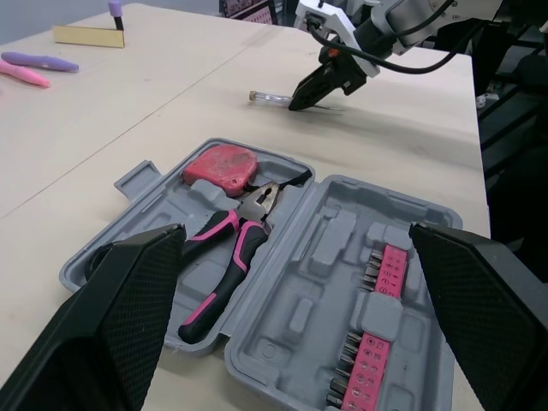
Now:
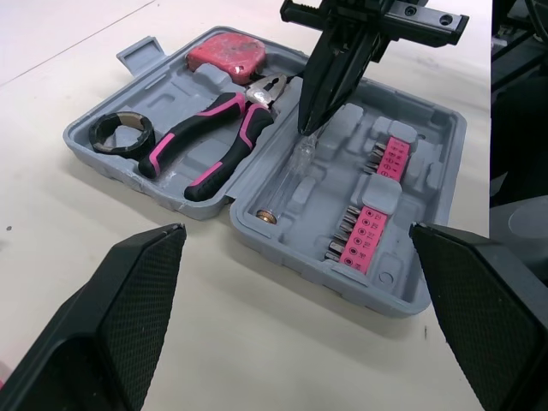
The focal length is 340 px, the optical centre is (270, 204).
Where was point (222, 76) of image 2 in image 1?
[216, 192]
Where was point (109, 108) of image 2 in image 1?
[105, 238]
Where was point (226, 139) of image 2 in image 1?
[221, 259]
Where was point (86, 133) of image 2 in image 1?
[82, 269]
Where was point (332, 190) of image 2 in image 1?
[331, 313]
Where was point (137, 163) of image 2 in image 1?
hidden
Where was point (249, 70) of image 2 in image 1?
[242, 183]
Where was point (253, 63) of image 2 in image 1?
[246, 176]
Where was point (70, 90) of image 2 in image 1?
[71, 215]
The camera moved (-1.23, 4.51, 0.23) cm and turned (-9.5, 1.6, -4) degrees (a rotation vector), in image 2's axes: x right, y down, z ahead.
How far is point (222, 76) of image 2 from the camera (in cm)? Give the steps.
In image 1: (216, 192)
Lens distortion: small
Without the rotation = (216, 192) rotated by (9.5, -1.6, 4) degrees = (208, 130)
Disparity in y = 130 − 76 = 54 px
Pixels from centre = 130 − 204 = -74 px
Depth = (focal length × move down − pixels from centre × move ahead) ÷ disparity = (340 × 4.51 − (-74) × 0.23) ÷ 54 = (1533.4 − (-17.02)) ÷ 54 = 1550.42 ÷ 54 = 28.7 cm
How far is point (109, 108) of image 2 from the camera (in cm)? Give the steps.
In image 1: (105, 238)
Lens distortion: small
Without the rotation = (105, 238) rotated by (9.5, -1.6, 4) degrees = (93, 170)
Disparity in y = 170 − 108 = 62 px
Pixels from centre = 170 − 204 = -34 px
Depth = (focal length × move down − pixels from centre × move ahead) ÷ disparity = (340 × 4.51 − (-34) × 0.23) ÷ 62 = (1533.4 − (-7.82)) ÷ 62 = 1541.22 ÷ 62 = 24.9 cm
